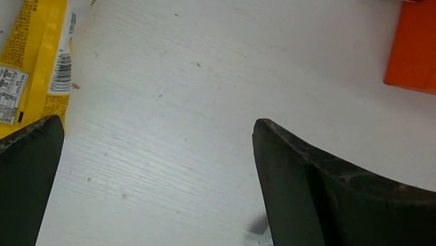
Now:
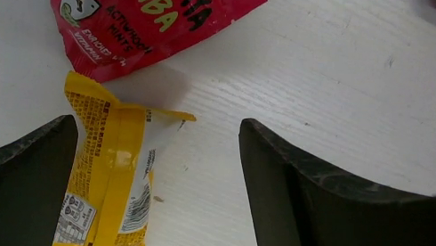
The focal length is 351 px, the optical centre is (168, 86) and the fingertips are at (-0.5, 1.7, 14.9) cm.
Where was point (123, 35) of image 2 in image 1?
out of view
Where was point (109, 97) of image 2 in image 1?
out of view
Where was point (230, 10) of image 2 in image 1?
out of view
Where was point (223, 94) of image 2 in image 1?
out of view
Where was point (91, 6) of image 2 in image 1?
out of view
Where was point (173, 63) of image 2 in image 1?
out of view
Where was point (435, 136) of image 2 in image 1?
[252, 23]
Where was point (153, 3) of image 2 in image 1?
out of view
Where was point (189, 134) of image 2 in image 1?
[97, 24]
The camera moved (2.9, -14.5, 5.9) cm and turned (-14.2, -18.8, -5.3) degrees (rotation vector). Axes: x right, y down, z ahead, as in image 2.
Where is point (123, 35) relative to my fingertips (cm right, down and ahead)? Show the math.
Match in image 1: out of view, so can't triangulate
Depth: about 16.2 cm
Right of the camera = (x - centre x) * depth / focal length = (123 - 168) * 16.2 / 351 = -2.1 cm
Down from the camera = (y - centre y) * depth / focal length = (35 - 86) * 16.2 / 351 = -2.4 cm
From the fingertips = (right, down, depth) - fingertips = (-2.1, -2.4, 16.2) - (-0.5, 1.7, 14.9) = (-1.6, -4.1, 1.3) cm
Between the fingers? no
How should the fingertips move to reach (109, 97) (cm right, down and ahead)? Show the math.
Match in image 1: out of view, so can't triangulate
Depth: about 16.6 cm
Right of the camera = (x - centre x) * depth / focal length = (109 - 168) * 16.6 / 351 = -2.8 cm
Down from the camera = (y - centre y) * depth / focal length = (97 - 86) * 16.6 / 351 = 0.5 cm
From the fingertips = (right, down, depth) - fingertips = (-2.8, 0.5, 16.6) - (-0.5, 1.7, 14.9) = (-2.3, -1.2, 1.7) cm
Between the fingers? no
